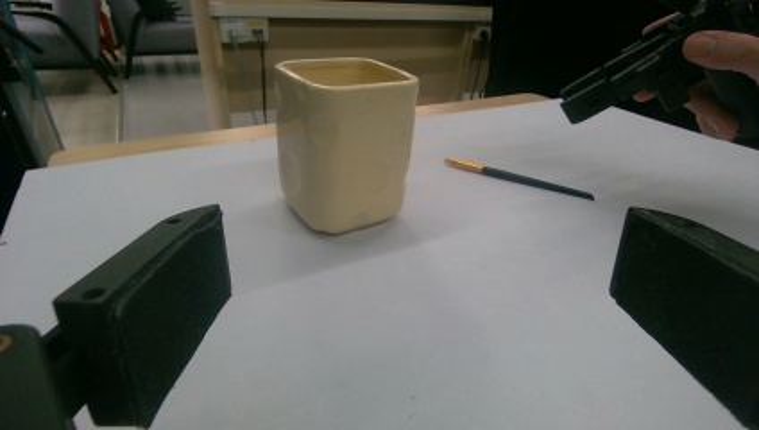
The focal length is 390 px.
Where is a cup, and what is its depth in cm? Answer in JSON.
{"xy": [346, 95], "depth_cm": 23.4}
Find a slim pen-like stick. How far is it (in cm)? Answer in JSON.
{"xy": [457, 163], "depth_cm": 41.9}
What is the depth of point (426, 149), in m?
0.461
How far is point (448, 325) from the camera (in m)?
0.232
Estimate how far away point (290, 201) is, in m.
0.305
